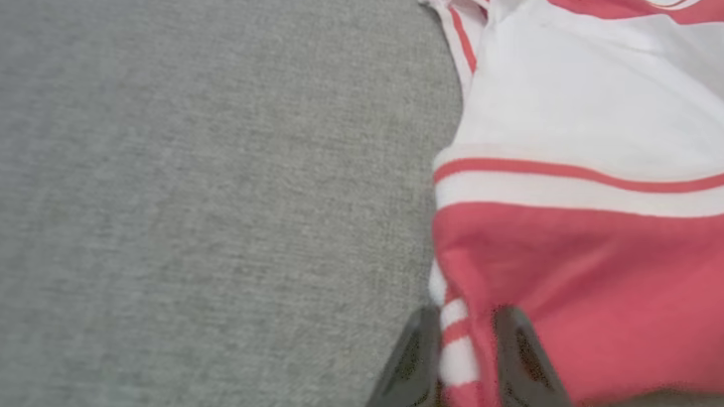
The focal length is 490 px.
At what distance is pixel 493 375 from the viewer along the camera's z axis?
0.082m

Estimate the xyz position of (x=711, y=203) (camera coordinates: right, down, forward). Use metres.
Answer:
(0.089, -0.001, 0.111)

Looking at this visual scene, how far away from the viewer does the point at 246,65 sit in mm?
150

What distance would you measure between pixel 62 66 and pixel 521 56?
0.129 metres

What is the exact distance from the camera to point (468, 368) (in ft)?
0.277

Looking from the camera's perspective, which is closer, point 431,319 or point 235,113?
point 431,319

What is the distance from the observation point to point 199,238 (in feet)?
0.354

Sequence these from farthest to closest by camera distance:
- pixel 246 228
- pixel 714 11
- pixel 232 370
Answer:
1. pixel 714 11
2. pixel 246 228
3. pixel 232 370

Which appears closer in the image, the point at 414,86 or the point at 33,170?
the point at 33,170

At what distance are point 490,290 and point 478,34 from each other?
0.111 metres

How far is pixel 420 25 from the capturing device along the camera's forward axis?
0.181 meters

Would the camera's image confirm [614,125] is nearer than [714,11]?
Yes

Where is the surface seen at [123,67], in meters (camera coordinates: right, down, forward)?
(-0.060, -0.034, 0.144)

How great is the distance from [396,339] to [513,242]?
3.3cm

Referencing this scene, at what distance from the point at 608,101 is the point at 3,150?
0.511 feet

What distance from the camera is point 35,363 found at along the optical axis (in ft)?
0.290

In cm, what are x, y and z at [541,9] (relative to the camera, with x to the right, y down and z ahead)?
(6.9, -7.5, 18.8)

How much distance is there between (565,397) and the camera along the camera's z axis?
0.224 feet

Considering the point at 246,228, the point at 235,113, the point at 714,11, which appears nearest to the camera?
the point at 246,228

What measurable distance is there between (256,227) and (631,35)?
0.504 feet

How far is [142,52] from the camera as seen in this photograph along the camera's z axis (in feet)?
0.493

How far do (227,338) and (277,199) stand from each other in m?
0.035

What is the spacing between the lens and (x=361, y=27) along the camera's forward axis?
6.81 inches
